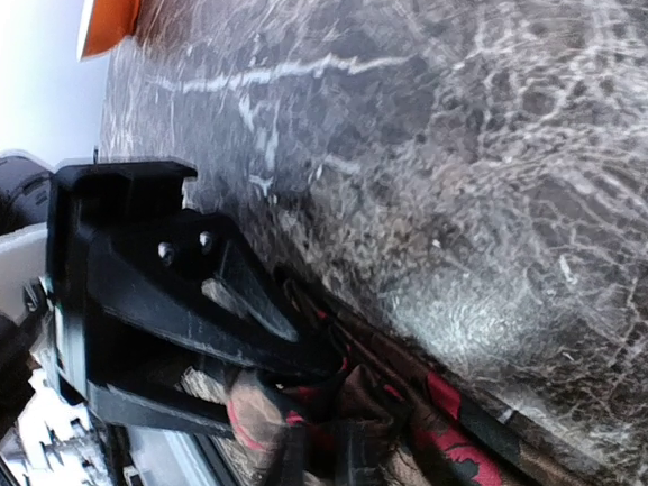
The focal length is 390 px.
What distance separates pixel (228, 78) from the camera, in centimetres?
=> 17.6
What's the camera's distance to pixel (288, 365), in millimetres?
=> 104
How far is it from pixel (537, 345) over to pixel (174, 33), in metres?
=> 0.288
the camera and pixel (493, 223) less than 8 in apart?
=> Yes
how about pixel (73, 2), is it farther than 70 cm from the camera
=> No
